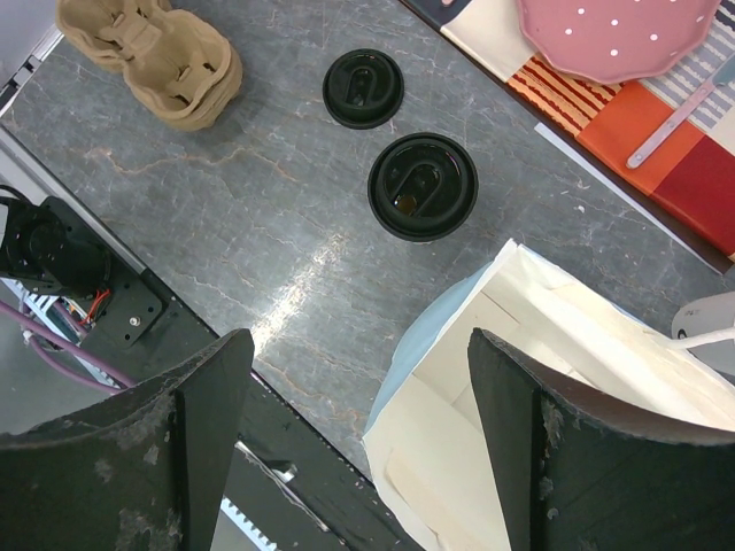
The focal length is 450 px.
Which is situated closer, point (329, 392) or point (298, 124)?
point (329, 392)

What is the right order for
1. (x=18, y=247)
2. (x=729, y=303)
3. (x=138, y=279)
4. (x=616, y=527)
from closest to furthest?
(x=616, y=527) → (x=729, y=303) → (x=18, y=247) → (x=138, y=279)

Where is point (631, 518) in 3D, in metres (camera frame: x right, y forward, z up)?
(0.037, 0.062, -0.034)

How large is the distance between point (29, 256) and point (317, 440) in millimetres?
318

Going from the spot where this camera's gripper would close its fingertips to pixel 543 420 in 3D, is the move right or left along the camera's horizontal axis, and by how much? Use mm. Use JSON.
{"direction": "right", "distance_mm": 37}

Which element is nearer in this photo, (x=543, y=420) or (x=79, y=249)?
(x=543, y=420)

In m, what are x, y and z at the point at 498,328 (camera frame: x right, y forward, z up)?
(0.130, 0.438, -0.051)

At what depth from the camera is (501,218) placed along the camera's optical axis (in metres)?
0.46

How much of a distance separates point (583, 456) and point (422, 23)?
20.60 inches

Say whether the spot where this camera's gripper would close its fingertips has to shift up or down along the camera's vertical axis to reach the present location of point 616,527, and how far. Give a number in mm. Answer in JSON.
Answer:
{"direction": "down", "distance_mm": 17}

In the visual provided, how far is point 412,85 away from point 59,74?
1.418ft

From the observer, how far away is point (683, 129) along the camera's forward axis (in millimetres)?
446

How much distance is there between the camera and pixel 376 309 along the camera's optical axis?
0.47 metres

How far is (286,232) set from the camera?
1.611 ft

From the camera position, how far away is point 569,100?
46.1 centimetres

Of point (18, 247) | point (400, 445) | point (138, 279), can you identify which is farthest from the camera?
point (138, 279)

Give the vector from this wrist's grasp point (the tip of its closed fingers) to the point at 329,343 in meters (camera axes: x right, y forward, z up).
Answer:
(-0.036, 0.326, -0.050)

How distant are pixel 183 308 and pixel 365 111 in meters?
0.29

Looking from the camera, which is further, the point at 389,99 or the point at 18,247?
the point at 389,99

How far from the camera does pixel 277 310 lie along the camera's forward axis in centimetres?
48.4

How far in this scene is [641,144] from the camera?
1.469 feet

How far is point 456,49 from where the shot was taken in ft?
1.59

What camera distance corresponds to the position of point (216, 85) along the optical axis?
0.45 meters

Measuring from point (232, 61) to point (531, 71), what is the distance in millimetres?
309

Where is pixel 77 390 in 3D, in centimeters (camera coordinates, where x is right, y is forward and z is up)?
(-32.6, 50.4, -12.9)

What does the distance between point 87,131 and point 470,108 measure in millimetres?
448

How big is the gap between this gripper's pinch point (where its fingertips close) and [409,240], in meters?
0.23
